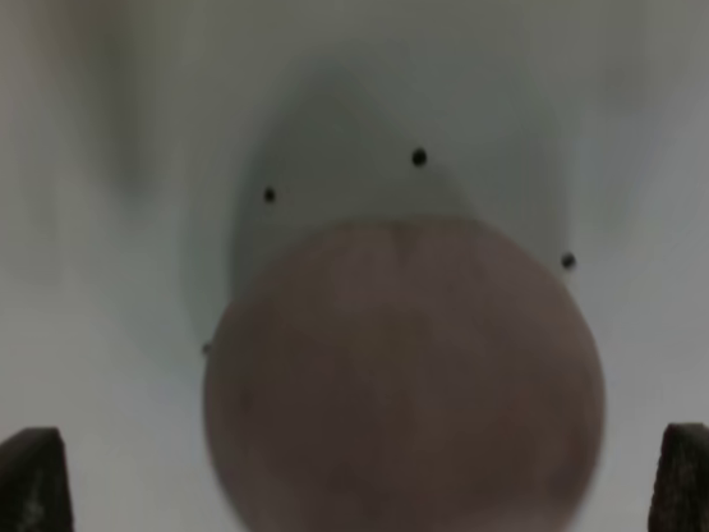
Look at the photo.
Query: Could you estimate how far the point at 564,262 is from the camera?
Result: Approximately 0.165m.
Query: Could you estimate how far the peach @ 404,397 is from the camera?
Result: Approximately 0.121m.
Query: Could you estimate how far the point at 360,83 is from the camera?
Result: Approximately 0.159m.
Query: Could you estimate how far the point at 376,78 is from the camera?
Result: Approximately 0.159m.
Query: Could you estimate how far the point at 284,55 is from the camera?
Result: Approximately 0.159m.
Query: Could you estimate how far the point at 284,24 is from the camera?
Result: Approximately 0.158m.
